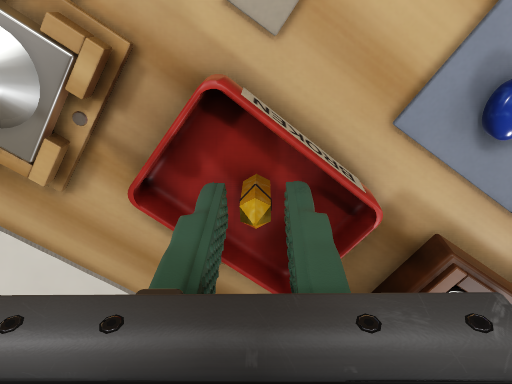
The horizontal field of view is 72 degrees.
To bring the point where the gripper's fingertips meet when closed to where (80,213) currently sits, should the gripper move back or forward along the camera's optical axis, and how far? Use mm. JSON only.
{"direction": "forward", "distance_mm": 25}

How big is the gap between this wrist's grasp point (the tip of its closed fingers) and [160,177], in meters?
0.05

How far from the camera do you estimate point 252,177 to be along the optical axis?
0.555ft

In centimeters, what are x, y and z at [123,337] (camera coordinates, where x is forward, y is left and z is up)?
(6.7, 2.5, -2.8)

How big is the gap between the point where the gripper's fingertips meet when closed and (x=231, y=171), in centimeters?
2.0

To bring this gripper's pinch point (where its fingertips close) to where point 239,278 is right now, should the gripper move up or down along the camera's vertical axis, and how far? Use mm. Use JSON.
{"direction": "down", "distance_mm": 46}

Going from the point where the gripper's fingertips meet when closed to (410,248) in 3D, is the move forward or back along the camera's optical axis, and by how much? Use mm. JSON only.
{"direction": "forward", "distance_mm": 29}

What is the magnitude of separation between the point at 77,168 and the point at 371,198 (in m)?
0.14

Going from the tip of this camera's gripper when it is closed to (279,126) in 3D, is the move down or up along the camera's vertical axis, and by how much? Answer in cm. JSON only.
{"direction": "up", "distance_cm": 3.1}

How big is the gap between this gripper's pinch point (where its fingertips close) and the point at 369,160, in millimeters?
58

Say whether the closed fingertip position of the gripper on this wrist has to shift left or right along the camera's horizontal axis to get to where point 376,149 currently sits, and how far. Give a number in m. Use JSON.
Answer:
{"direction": "right", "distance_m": 0.057}

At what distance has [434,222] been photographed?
0.18m

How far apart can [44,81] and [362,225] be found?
5.96 inches

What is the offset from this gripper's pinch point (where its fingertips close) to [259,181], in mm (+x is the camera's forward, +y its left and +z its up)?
(0, -2, 9)

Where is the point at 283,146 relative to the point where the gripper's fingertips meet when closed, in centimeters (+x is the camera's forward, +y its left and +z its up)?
(0.1, -1.3, 2.5)

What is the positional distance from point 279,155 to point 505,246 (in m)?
0.13

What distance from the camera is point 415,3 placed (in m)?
0.14

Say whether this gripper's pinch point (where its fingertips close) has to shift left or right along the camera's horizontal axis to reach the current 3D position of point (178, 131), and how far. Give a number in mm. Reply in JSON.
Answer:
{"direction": "left", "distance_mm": 35}

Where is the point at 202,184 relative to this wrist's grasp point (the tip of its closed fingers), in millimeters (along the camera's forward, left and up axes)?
(11, 27, 8)

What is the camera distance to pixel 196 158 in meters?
0.17
